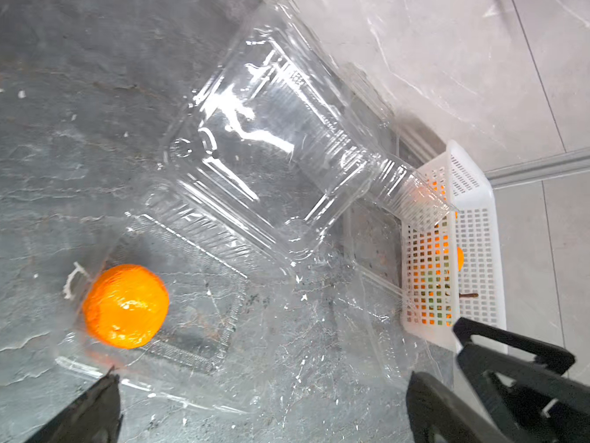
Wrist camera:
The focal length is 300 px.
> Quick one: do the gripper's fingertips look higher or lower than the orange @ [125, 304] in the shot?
Lower
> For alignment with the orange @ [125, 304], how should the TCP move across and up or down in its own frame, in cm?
Left: 9.8 centimeters, then down: 4.8 centimeters
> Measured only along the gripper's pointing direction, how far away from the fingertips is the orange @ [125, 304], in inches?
About 3.9 inches
